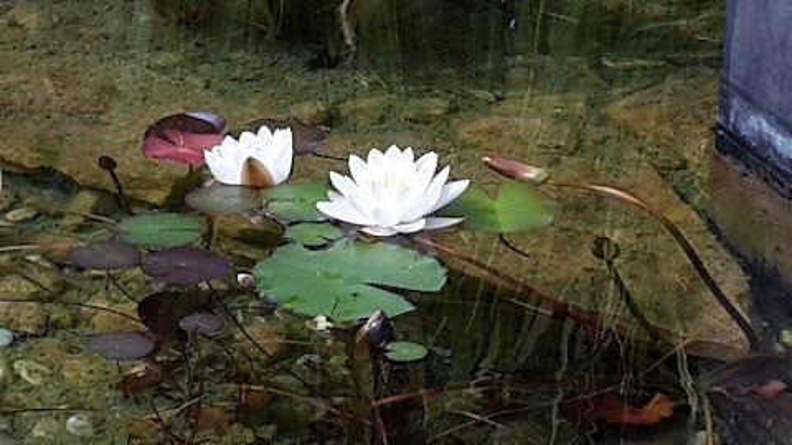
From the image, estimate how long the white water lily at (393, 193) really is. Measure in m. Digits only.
0.12

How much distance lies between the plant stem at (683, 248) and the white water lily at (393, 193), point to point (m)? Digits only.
0.25

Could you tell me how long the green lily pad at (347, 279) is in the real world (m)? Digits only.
0.14

